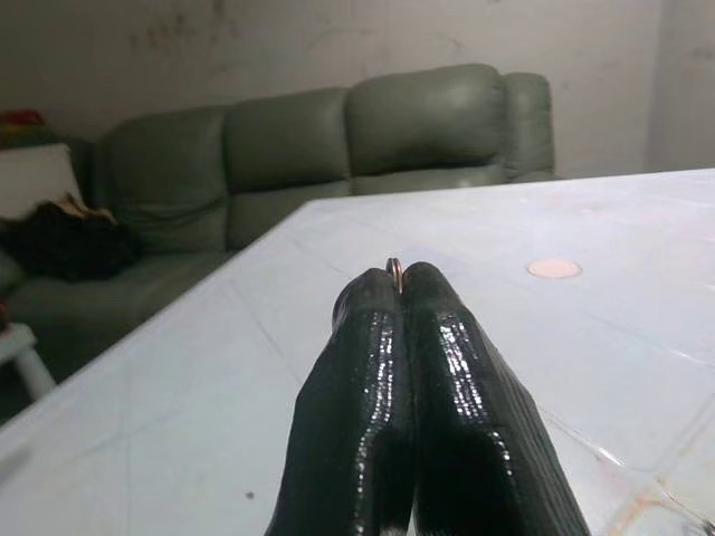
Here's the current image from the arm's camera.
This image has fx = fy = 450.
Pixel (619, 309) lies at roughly 0.329 m from the camera.
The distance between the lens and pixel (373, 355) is 0.063 m.
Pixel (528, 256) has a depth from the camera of 0.442 m.
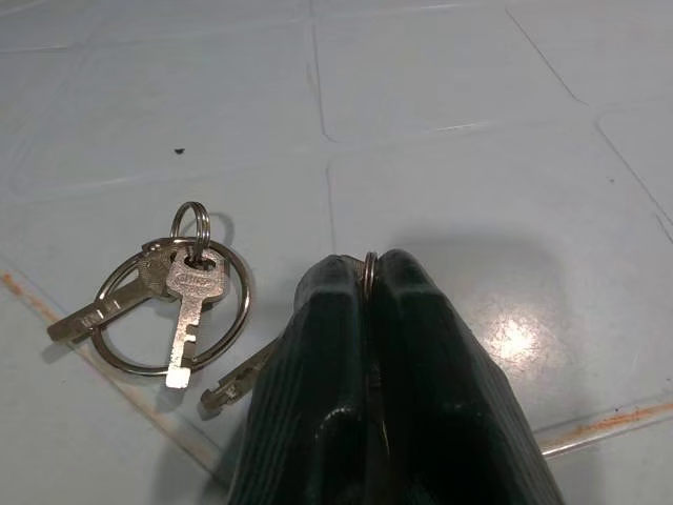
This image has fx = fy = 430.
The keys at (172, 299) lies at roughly 0.116 m from the camera.
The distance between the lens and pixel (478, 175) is 0.141 m.
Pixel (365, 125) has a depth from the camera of 0.159 m.
